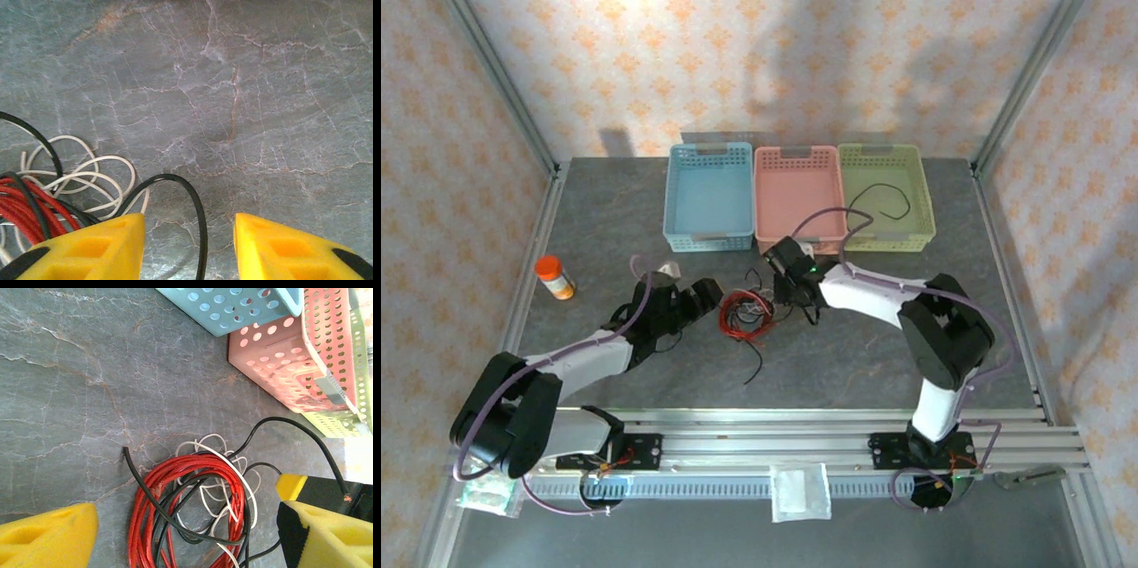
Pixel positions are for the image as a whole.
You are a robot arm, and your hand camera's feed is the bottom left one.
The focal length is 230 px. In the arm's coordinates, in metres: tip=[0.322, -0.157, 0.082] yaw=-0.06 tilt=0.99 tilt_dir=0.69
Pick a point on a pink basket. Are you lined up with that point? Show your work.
Pink basket: at (280, 352)
Going straight down, the gripper lands at: (104, 497)
Gap right in the picture ≈ 0.137 m
Gap up in the picture ≈ 0.122 m
Picture right, in the arm's axes = (cos(yaw), sin(yaw)) = (cos(-0.06), sin(-0.06)) = (0.998, -0.060)
Picture up, in the arm's axes = (-sin(yaw), cos(yaw)) = (0.060, 0.998)
Move = gap right × picture right + gap up × picture up = 0.137 × (0.998, -0.060) + 0.122 × (0.060, 0.998) = (0.144, 0.114) m
Goal = tip + move = (0.322, -0.157) + (0.144, 0.114) = (0.466, -0.043) m
Length of the move = √(0.144² + 0.114²) = 0.184 m
Lined up (within 0.02 m)? 0.184 ≥ 0.02, so no
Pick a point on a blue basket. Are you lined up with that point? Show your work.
Blue basket: at (233, 305)
Going straight down, the gripper lands at: (104, 497)
Gap right in the picture ≈ 0.080 m
Gap up in the picture ≈ 0.149 m
Picture right, in the arm's axes = (cos(yaw), sin(yaw)) = (cos(-0.06), sin(-0.06)) = (0.998, -0.060)
Picture up, in the arm's axes = (-sin(yaw), cos(yaw)) = (0.060, 0.998)
Move = gap right × picture right + gap up × picture up = 0.080 × (0.998, -0.060) + 0.149 × (0.060, 0.998) = (0.089, 0.144) m
Goal = tip + move = (0.322, -0.157) + (0.089, 0.144) = (0.411, -0.013) m
Length of the move = √(0.089² + 0.144²) = 0.169 m
Lined up (within 0.02 m)? 0.169 ≥ 0.02, so no
